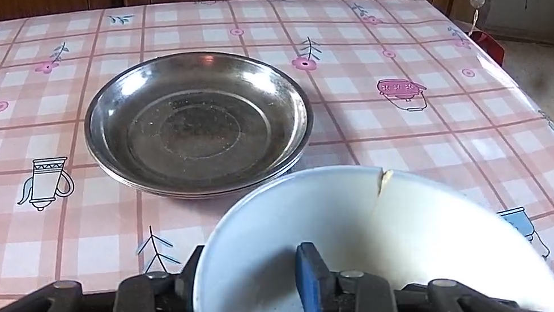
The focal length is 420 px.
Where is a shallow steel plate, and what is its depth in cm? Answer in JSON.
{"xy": [192, 126], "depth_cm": 40.5}
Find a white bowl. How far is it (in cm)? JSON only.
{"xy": [396, 226], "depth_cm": 16.5}
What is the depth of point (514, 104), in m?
0.473
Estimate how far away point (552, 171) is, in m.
0.389
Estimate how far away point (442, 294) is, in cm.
8.9
